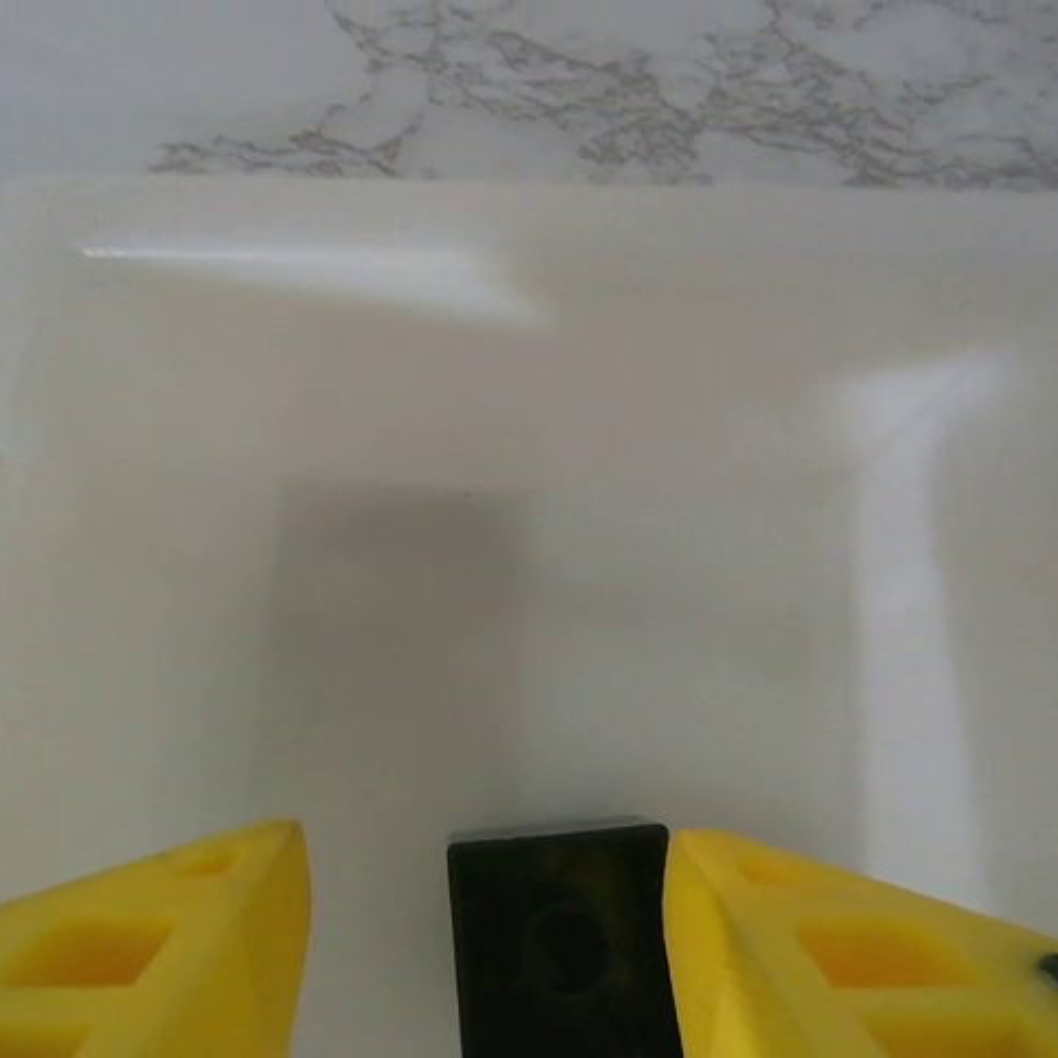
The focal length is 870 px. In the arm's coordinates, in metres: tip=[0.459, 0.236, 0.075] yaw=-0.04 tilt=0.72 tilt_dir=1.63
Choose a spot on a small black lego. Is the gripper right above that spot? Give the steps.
Small black lego: pixel (563, 951)
Where the gripper would land: (506, 851)
Error right in the image ~ 0.008 m
Error up in the image ~ -0.013 m
Image right, in the arm's axes = (cos(yaw), sin(yaw)) = (cos(-0.04), sin(-0.04)) = (0.999, -0.040)
Image up, in the arm's axes = (-sin(yaw), cos(yaw)) = (0.040, 0.999)
Move = error right * image right + error up * image up = 0.008 * (0.999, -0.040) + (-0.013) * (0.040, 0.999) = (0.007, -0.013) m
Goal = tip + move = (0.459, 0.236) + (0.007, -0.013) = (0.466, 0.223) m
Distance to move = sqrt(0.007**2 + (-0.013)**2) = 0.015 m
Lined up (within 0.02 m)? 0.015 < 0.02, so yes
